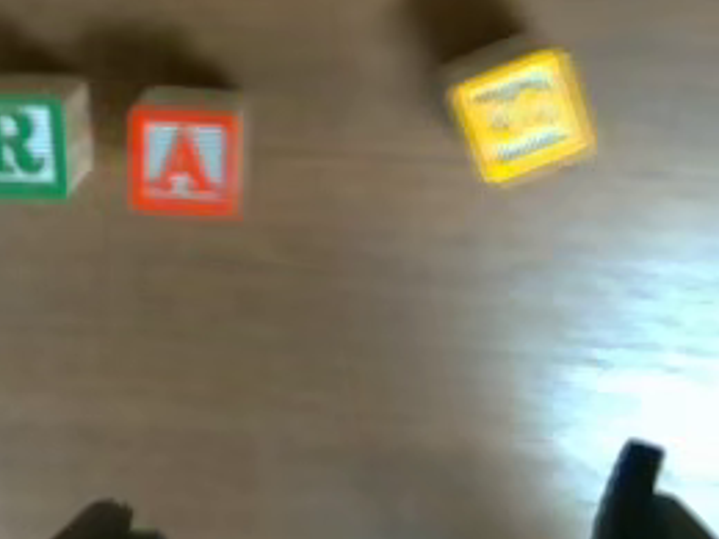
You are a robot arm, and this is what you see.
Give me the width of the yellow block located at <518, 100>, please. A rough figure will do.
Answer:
It measures about 3 centimetres.
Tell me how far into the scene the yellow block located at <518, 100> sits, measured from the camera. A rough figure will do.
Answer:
Roughly 25 centimetres from the viewpoint.
